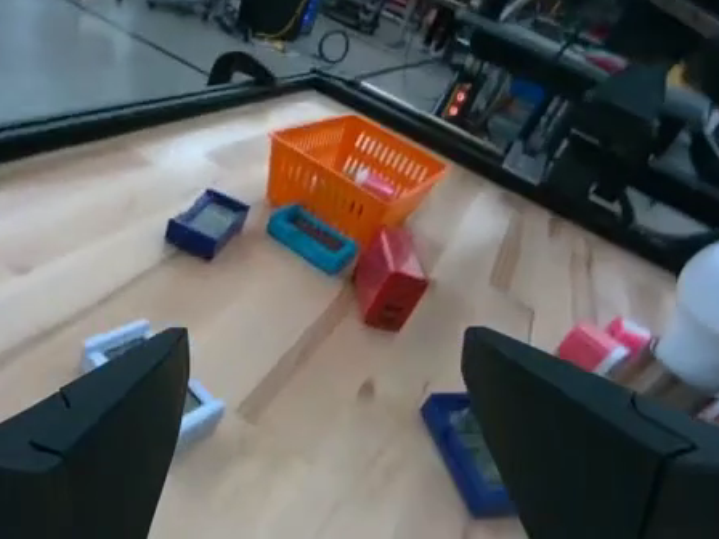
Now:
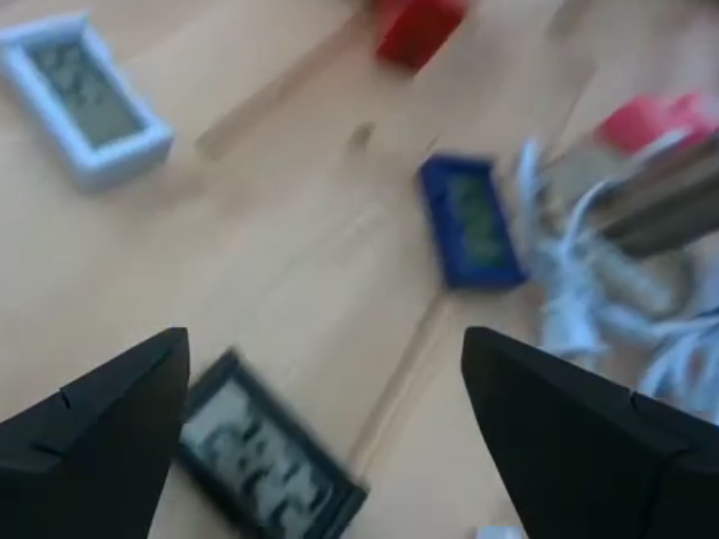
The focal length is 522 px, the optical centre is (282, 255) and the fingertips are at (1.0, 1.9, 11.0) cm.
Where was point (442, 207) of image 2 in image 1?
[450, 440]
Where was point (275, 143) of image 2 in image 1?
[300, 403]
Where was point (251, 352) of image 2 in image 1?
out of view
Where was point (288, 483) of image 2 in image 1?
out of view
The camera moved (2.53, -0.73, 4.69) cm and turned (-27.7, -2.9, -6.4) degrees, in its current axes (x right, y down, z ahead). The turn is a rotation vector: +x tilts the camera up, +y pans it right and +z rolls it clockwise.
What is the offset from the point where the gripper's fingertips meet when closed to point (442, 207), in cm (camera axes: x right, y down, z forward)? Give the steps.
Match in image 1: (450, 440)
Lens distortion: small, but there's too little parallax to triangulate reliably
Depth: about 22.8 cm
Right of the camera = (x - centre x) * depth / focal length = (442 - 282) * 22.8 / 522 = 7.0 cm
Down from the camera = (y - centre y) * depth / focal length = (207 - 255) * 22.8 / 522 = -2.1 cm
From the fingertips = (right, down, depth) - fingertips = (7.0, -2.1, 22.8) - (1.0, 1.9, 11.0) = (6.0, -4.0, 11.8) cm
Between the fingers? no
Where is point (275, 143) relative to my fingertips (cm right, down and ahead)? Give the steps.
Match in image 1: (300, 403)
Lens distortion: small
Corrected for the turn = (300, 403) rotated by (27.7, 2.9, 6.4) degrees = (324, 148)
Parallax in x = 324 - 275 = 49 px
Pixels from centre = 324 - 282 = 42 px
Depth = (focal length * move right - pixels from centre * move ahead) / parallax = (522 * 2.53 - 42 * 4.69) / 49 = (1320.66 - 196.98) / 49 = 1123.68 / 49 = 22.9 cm
Right of the camera = (x - centre x) * depth / focal length = (275 - 282) * 22.9 / 522 = -0.3 cm
Down from the camera = (y - centre y) * depth / focal length = (143 - 255) * 22.9 / 522 = -4.9 cm
From the fingertips = (right, down, depth) - fingertips = (-0.3, -4.9, 22.9) - (1.0, 1.9, 11.0) = (-1.3, -6.8, 11.9) cm
Between the fingers? no
